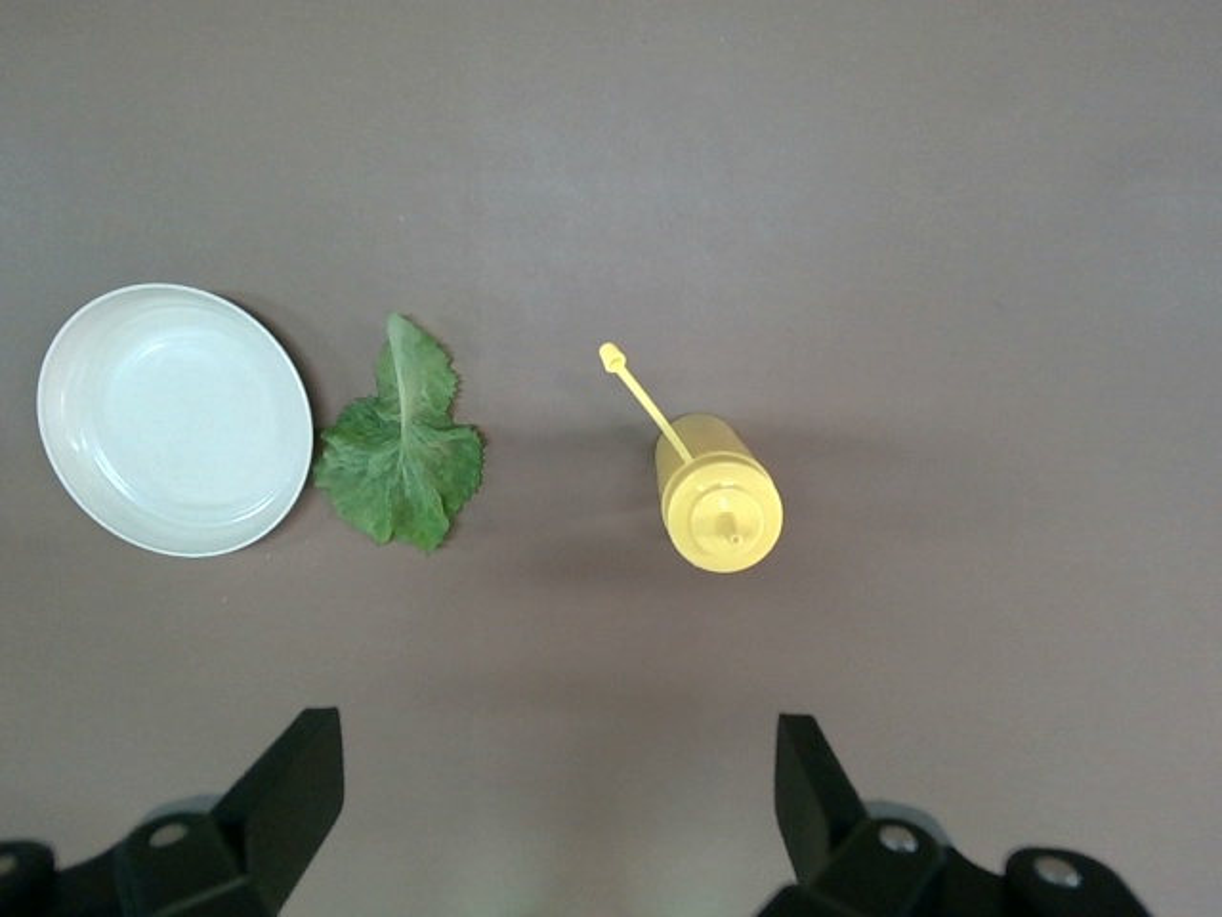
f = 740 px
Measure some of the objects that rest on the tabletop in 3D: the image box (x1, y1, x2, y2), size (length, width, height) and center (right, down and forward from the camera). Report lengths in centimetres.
1. yellow cup with straw: [600, 342, 783, 573]; [13.0, 6.0, 17.3]; [4.6, -1.9, 45.9] cm
2. green lettuce leaf: [313, 313, 483, 550]; [15.2, 11.2, 2.9]; [-14.6, -0.9, 53.9] cm
3. white plate: [38, 285, 313, 558]; [19.3, 19.2, 2.1]; [-31.7, -2.6, 54.4] cm

